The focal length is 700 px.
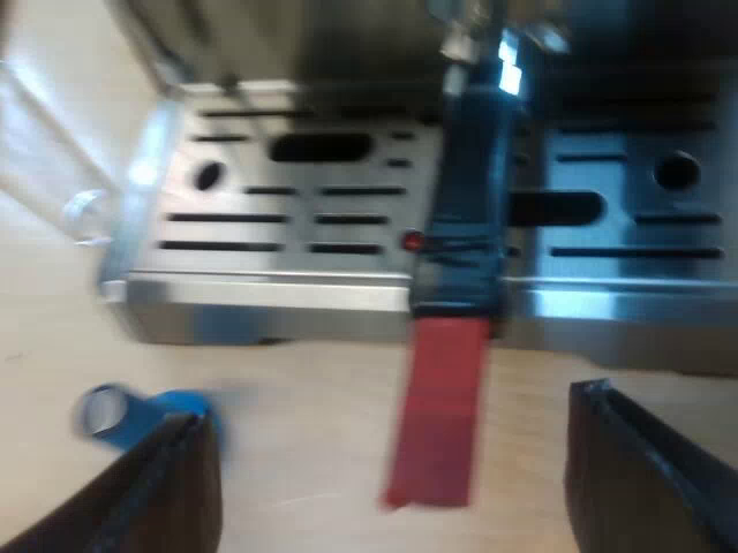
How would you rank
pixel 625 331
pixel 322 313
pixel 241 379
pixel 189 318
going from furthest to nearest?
pixel 241 379, pixel 189 318, pixel 322 313, pixel 625 331

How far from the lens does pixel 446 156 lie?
0.21 m

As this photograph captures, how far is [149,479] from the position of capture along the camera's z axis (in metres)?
0.09

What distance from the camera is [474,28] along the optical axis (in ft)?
0.75

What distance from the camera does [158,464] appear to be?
0.10 metres

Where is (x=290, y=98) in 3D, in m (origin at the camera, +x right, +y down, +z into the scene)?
(-0.047, -0.101, 0.372)

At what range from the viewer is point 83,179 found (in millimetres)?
398

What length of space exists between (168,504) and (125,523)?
13 mm

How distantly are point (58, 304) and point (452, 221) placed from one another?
0.31 m

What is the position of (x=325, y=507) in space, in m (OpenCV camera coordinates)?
(-0.025, 0.103, 0.331)

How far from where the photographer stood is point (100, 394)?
304 millimetres

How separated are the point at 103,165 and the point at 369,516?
287 millimetres

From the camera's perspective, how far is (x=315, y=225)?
33.3cm

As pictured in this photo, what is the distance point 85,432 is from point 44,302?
0.15 meters

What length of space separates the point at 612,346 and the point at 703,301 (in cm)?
4.2

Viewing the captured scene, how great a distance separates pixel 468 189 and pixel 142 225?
21.5cm

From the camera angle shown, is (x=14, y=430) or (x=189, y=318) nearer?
(x=189, y=318)

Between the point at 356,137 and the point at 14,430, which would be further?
the point at 14,430

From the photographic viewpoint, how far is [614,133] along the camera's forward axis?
1.044 feet

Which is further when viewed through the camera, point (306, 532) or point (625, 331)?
point (306, 532)

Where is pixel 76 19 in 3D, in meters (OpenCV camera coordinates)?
(-0.226, -0.203, 0.532)

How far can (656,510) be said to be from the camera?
83 mm

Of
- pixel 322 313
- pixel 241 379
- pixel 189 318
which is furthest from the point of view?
pixel 241 379
